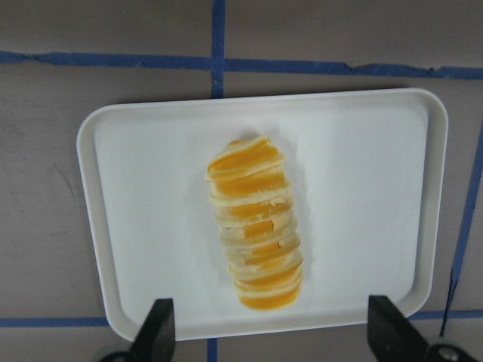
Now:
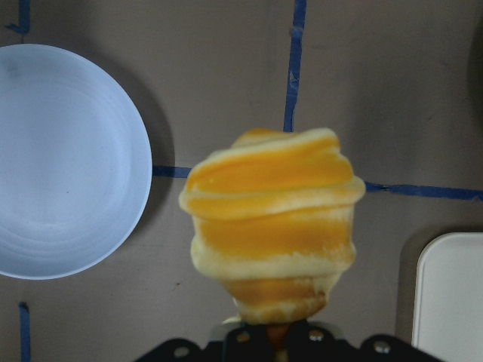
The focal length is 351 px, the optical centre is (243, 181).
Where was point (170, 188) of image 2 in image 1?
out of view
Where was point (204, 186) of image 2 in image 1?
moved
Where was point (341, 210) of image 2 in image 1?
moved
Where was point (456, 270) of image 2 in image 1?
[134, 152]
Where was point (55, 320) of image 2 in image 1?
out of view
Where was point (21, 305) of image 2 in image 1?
out of view
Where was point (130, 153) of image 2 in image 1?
out of view
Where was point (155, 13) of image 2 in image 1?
out of view
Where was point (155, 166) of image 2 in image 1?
out of view
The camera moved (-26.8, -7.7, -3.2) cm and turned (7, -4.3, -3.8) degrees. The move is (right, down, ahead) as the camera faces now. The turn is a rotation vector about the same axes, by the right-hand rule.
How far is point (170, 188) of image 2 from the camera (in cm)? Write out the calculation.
In image 1: out of view, so can't triangulate
Depth ≈ 33.0 cm
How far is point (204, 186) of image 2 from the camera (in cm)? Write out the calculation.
In image 1: it moved, so can't triangulate
Depth ≈ 11.6 cm
